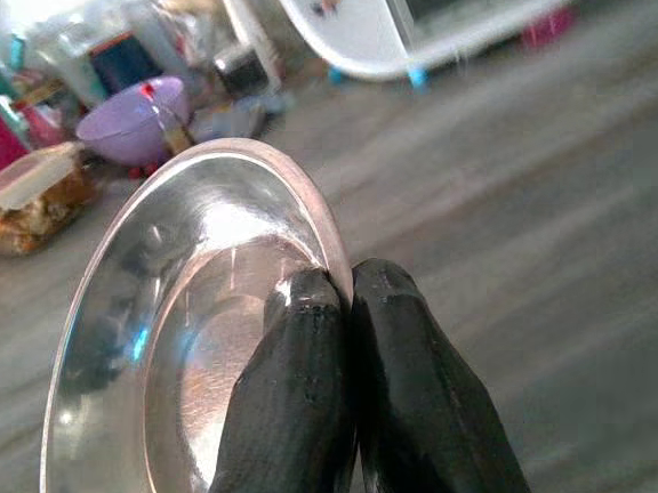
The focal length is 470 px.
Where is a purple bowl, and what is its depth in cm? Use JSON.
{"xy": [127, 130], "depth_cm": 50.2}
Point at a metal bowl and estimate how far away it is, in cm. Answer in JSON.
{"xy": [165, 326], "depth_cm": 18.8}
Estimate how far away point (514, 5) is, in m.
0.354
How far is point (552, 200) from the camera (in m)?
0.220
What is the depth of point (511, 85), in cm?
32.7
